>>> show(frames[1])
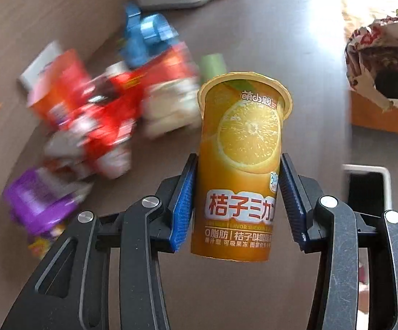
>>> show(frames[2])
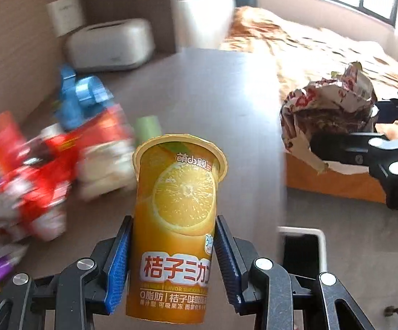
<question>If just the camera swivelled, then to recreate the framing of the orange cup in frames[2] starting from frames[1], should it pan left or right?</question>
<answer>right</answer>
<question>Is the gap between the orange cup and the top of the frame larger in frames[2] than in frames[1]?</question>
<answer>yes</answer>
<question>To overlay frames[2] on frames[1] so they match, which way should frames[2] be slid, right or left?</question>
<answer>right</answer>
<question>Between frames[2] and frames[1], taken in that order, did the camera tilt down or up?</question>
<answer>down</answer>
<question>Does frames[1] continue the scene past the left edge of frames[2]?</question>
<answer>yes</answer>
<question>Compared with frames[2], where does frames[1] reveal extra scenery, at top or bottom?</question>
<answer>bottom</answer>
